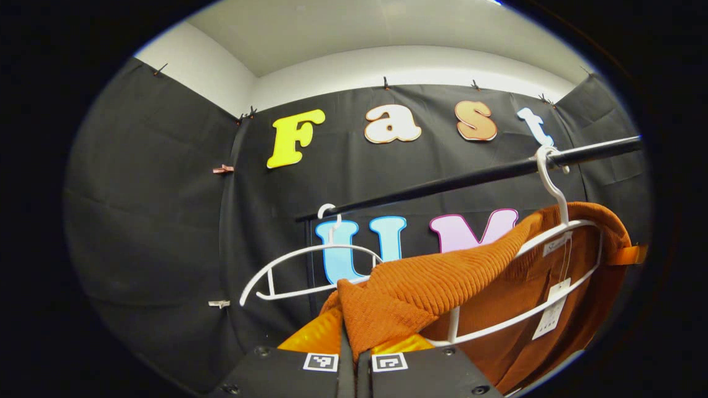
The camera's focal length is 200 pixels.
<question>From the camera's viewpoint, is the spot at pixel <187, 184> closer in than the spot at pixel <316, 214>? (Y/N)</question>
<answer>N</answer>
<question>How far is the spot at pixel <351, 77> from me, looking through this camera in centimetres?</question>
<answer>Approximately 145.2 cm.</answer>
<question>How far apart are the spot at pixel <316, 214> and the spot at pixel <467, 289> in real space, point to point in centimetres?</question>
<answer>I'd say 36.9 cm.</answer>
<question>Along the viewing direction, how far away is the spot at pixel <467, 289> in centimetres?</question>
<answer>Around 9.7 cm.</answer>
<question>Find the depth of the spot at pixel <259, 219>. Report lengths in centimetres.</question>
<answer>Roughly 78.9 cm.</answer>
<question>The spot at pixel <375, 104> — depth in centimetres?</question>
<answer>Around 82.8 cm.</answer>
